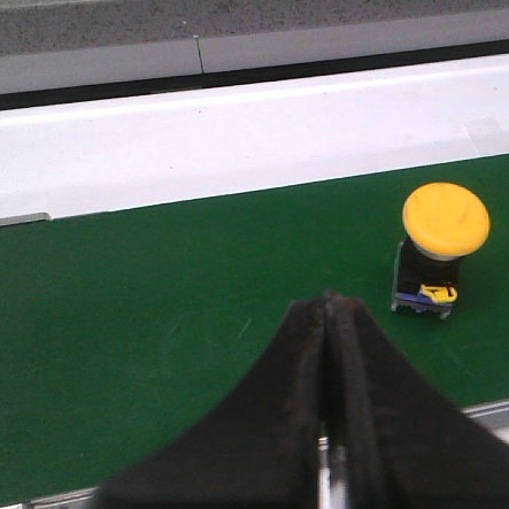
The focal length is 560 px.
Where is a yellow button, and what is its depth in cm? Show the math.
Location: (444, 216)
Edge pixels: (405, 226), (488, 212)
Apparent size = sqrt((488 - 405)**2 + (226 - 212)**2) = 84 px
True size ~ 3.8 cm
Depth = focal length * true size / apparent size = 560 * 3.8 / 84 = 25.3 cm
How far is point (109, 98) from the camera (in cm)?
48.5
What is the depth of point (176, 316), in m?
0.30
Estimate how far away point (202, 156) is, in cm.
45.1
